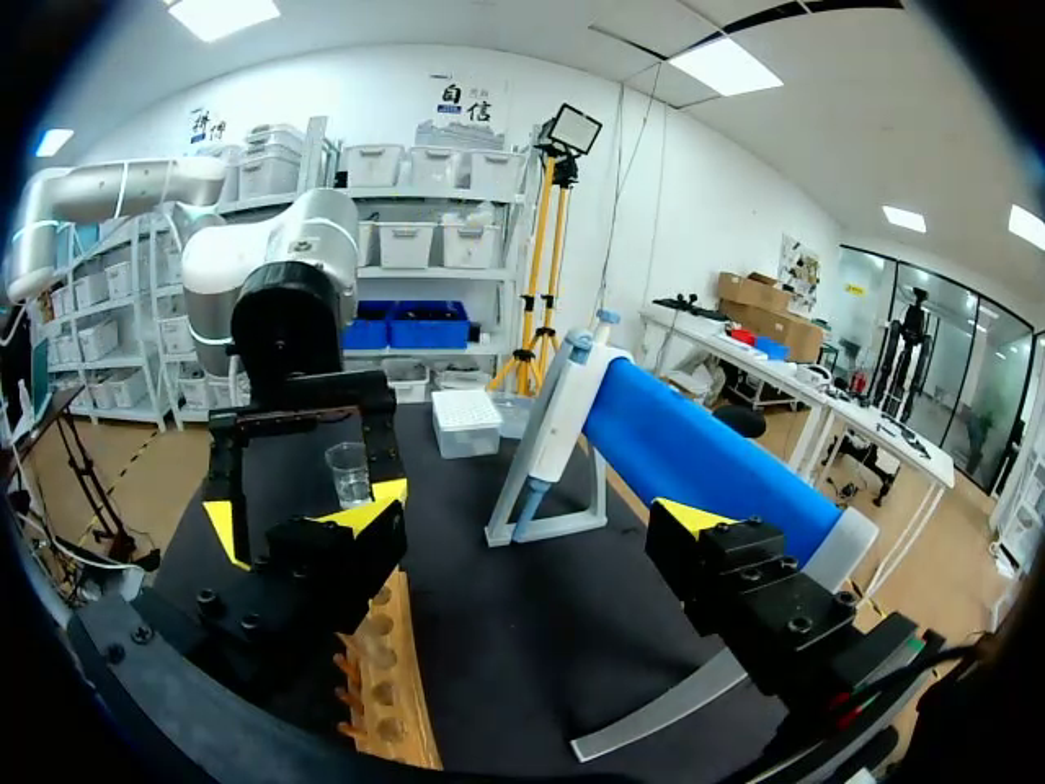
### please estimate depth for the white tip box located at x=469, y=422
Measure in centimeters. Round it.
About 55 centimeters.

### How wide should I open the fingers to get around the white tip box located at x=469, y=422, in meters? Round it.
About 0.11 meters.

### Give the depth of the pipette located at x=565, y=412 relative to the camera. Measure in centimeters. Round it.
About 26 centimeters.

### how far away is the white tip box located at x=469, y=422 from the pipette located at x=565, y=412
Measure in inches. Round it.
About 13 inches.

